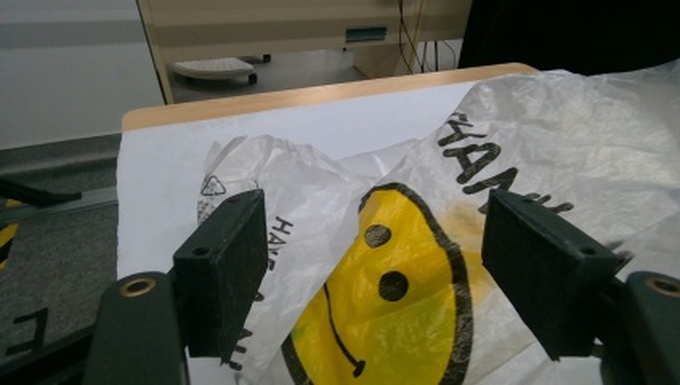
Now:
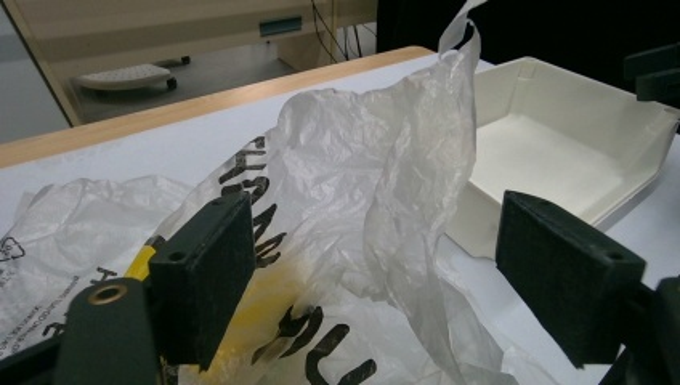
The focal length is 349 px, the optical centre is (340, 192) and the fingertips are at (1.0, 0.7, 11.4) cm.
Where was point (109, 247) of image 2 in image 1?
[286, 200]
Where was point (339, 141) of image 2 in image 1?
[576, 118]
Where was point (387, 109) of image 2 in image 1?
[629, 93]
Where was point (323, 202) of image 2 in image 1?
[577, 169]
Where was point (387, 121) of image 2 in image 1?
[632, 103]
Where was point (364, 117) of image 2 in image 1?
[604, 98]
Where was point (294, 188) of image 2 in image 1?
[537, 155]
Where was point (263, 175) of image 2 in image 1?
[493, 142]
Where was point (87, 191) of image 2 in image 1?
[275, 146]
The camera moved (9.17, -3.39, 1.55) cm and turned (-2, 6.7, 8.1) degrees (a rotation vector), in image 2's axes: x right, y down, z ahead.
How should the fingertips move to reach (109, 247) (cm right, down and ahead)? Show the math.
In image 1: (286, 200)
Lens distortion: small
Corrected for the turn = (286, 200) rotated by (2, -6.7, -8.1) degrees = (244, 199)
Parallax in x = 244 - 109 = 135 px
Pixels from centre = 244 - 340 = -96 px
Depth = (focal length * move right - pixels from centre * move ahead) / parallax = (349 * 9.17 - (-96) * 1.55) / 135 = (3200.33 - (-148.8)) / 135 = 3349.13 / 135 = 24.8 cm
Right of the camera ≈ -16.6 cm
Down from the camera ≈ 4.0 cm
Offset = (right, down, depth) - fingertips = (-16.6, 4.0, 24.8) - (1.0, 0.7, 11.4) = (-17.6, 3.3, 13.4) cm
Between the fingers? no
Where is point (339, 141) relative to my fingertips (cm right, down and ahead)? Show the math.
In image 1: (576, 118)
Lens distortion: small
Corrected for the turn = (576, 118) rotated by (2, -6.7, -8.1) degrees = (510, 83)
Parallax in x = 510 - 339 = 171 px
Pixels from centre = 510 - 340 = 170 px
Depth = (focal length * move right - pixels from centre * move ahead) / parallax = (349 * 9.17 - 170 * 1.55) / 171 = (3200.33 - 263.5) / 171 = 2936.83 / 171 = 17.2 cm
Right of the camera = (x - centre x) * depth / focal length = (339 - 340) * 17.2 / 349 = 0.0 cm
Down from the camera = (y - centre y) * depth / focal length = (141 - 192) * 17.2 / 349 = -2.5 cm
Offset = (right, down, depth) - fingertips = (0.0, -2.5, 17.2) - (1.0, 0.7, 11.4) = (-1.0, -3.2, 5.8) cm
Between the fingers? no
